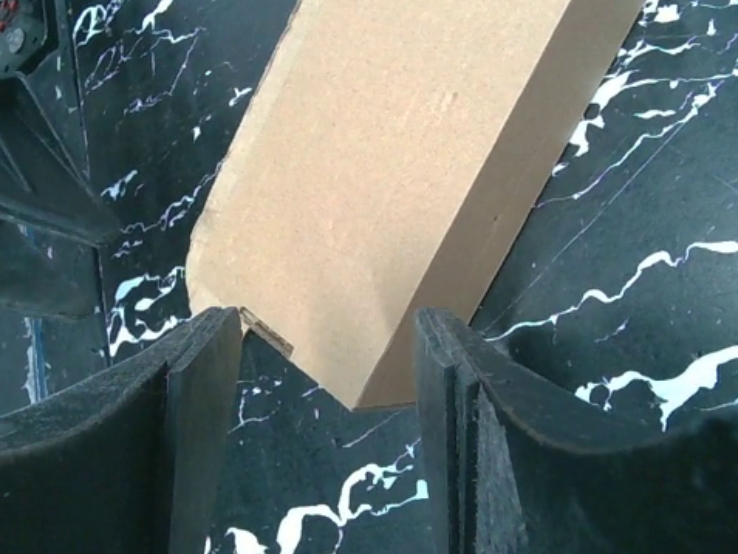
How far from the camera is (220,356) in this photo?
13.0 centimetres

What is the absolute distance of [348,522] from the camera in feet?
0.829

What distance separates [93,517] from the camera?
0.075 m

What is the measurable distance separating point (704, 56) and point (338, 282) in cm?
14.4

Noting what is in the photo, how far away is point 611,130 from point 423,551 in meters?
0.170

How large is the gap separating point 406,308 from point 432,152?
50 mm

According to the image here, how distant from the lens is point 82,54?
0.405 metres

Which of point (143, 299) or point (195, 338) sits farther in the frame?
point (143, 299)

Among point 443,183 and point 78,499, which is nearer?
point 78,499

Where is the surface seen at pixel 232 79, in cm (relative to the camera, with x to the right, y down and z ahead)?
(-7.3, -10.6, 32.1)

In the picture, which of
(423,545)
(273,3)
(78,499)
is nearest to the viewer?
(78,499)

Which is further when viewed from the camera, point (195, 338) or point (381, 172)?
point (381, 172)

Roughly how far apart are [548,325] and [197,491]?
0.140 m

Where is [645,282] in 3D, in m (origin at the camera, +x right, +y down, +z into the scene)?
(0.092, 0.002, 0.203)

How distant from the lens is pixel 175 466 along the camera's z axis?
0.350 ft

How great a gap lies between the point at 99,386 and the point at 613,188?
180 millimetres

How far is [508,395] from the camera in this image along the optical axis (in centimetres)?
8.7

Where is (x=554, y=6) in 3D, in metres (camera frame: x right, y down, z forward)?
(0.054, -0.079, 0.176)

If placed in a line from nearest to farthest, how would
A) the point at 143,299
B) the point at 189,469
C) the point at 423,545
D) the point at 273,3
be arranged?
the point at 189,469, the point at 423,545, the point at 273,3, the point at 143,299

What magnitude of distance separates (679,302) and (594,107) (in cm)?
7.5

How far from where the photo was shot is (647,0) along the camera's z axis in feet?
0.695

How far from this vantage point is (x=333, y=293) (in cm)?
20.6

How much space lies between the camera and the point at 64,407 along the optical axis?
8.2 centimetres
